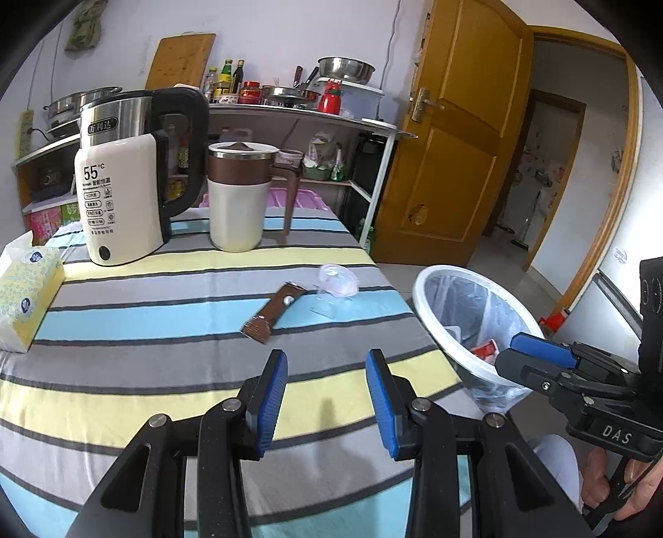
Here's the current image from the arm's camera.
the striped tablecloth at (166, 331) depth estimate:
8 in
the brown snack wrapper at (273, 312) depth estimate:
9 in
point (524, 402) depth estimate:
28 in
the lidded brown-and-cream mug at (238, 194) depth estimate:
11 in
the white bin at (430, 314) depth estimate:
11 in
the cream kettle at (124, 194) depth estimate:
8 in
